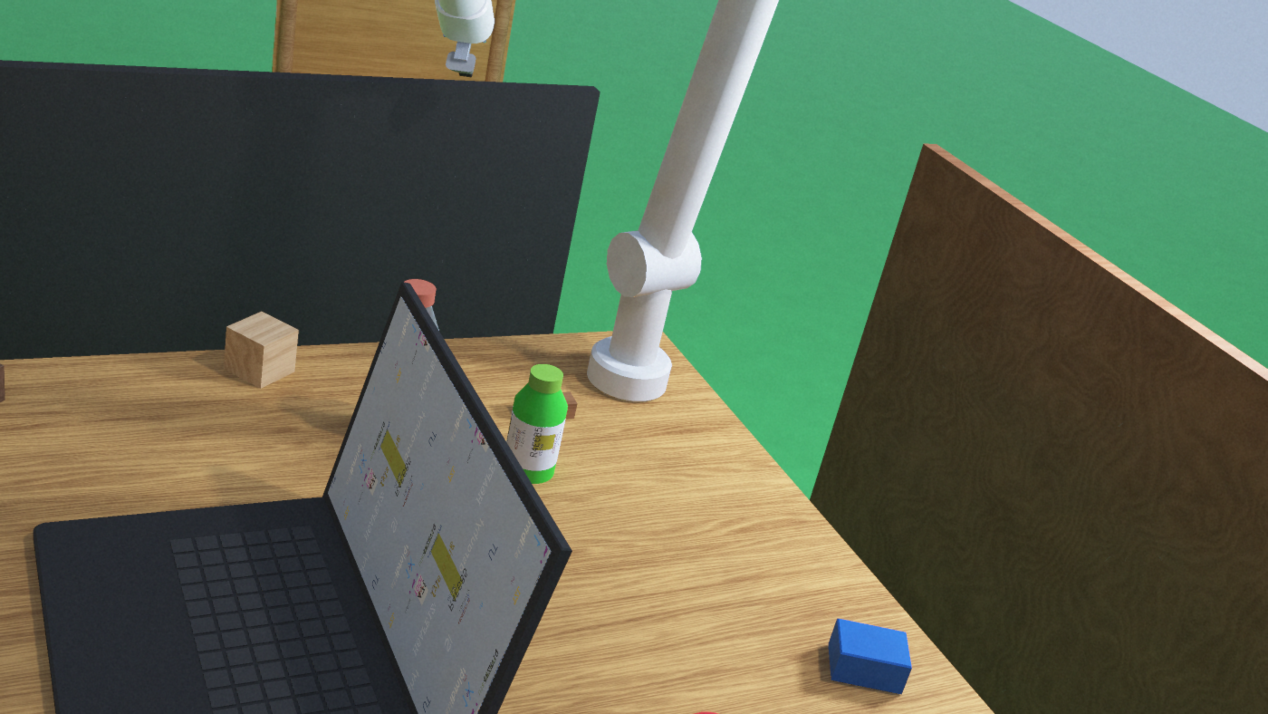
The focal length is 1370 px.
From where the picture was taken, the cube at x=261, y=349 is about 51.0 in away.
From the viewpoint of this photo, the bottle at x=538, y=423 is 48.6 in away.
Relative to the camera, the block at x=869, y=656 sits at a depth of 43.3 in.
